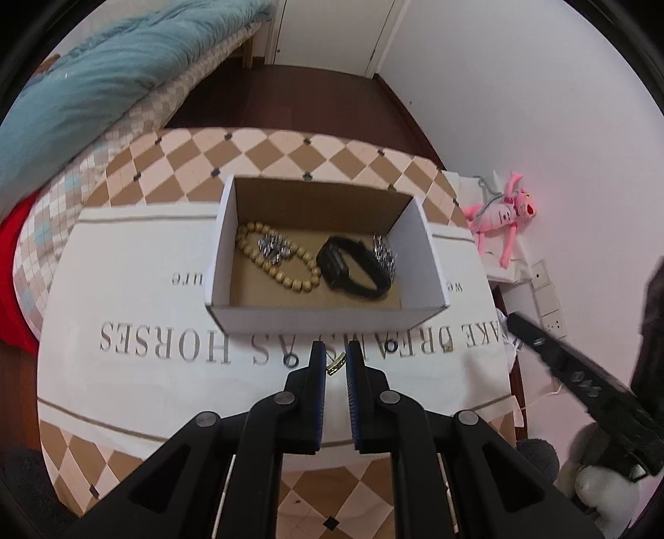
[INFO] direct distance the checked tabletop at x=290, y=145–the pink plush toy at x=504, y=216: 70.8 cm
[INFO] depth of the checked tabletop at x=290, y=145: 33.2 cm
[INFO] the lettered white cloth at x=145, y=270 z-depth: 20.7 cm
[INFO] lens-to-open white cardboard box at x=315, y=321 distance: 18.9 cm
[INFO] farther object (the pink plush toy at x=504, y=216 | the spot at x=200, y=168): The pink plush toy at x=504, y=216
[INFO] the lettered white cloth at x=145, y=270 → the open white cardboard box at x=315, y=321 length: 18.3 cm
